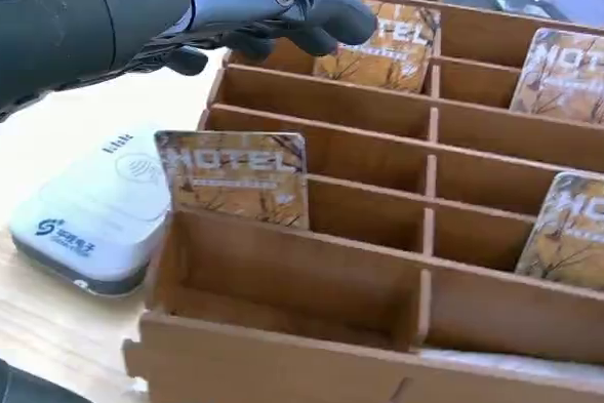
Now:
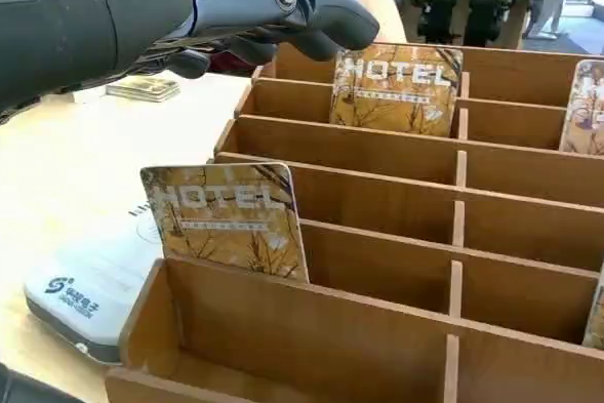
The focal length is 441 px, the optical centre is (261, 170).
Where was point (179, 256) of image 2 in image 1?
[189, 209]
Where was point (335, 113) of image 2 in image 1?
[319, 64]
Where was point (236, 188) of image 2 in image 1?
[250, 152]
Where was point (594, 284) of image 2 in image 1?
[531, 226]
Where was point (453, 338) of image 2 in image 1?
[426, 273]
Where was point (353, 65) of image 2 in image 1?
hidden
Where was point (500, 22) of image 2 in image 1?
out of view
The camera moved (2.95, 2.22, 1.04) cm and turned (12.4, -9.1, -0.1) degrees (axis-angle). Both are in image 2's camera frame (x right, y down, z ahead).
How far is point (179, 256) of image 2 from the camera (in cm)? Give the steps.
In image 1: (189, 209)
Lens distortion: small
Corrected for the turn = (189, 209) rotated by (-12.4, 9.1, 0.1) degrees = (258, 308)
Parallax in x = 258 - 179 = 79 px
Pixels from centre = 258 - 261 = -3 px
Depth = (focal length · move right - pixels from centre · move ahead) / parallax = (441 · 2.95 - (-3) · 1.04) / 79 = (1300.95 - (-3.12)) / 79 = 1304.07 / 79 = 16.5 cm
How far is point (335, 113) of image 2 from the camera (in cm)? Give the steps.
In image 1: (319, 64)
Lens distortion: small
Corrected for the turn = (319, 64) rotated by (-12.4, 9.1, 0.1) degrees = (390, 160)
Parallax in x = 390 - 335 = 55 px
Pixels from centre = 390 - 261 = 129 px
Depth = (focal length · move right - pixels from centre · move ahead) / parallax = (441 · 2.95 - 129 · 1.04) / 55 = (1300.95 - 134.16) / 55 = 1166.79 / 55 = 21.2 cm
